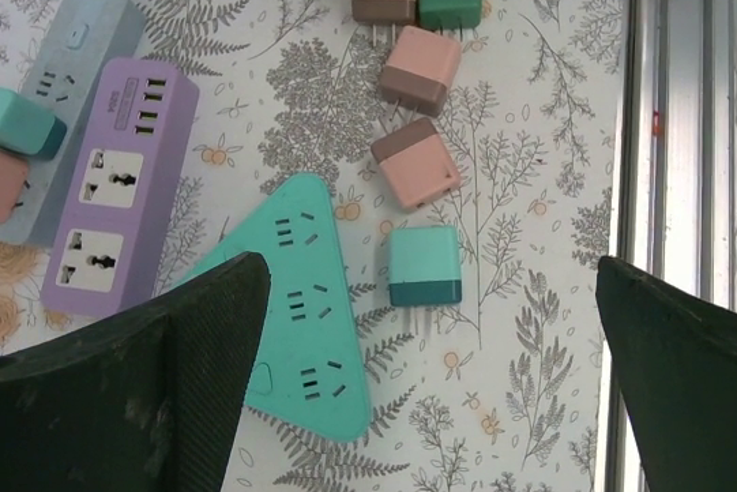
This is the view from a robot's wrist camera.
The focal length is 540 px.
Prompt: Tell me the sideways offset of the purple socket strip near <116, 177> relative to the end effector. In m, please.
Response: Roughly 0.189 m left for the purple socket strip near <116, 177>.

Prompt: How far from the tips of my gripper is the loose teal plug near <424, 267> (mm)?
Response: Estimated at 155 mm.

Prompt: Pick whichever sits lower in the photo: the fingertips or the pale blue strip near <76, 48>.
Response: In the photo, the fingertips appear lower than the pale blue strip near <76, 48>.

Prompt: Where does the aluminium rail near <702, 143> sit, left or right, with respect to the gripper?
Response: I'd say right.

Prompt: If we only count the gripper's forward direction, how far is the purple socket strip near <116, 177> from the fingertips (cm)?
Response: Approximately 13.1 cm.

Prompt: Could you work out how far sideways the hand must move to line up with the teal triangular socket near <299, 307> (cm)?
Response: It comes to 7.2 cm left.

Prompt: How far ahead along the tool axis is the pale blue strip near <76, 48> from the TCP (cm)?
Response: Around 20.7 cm forward.

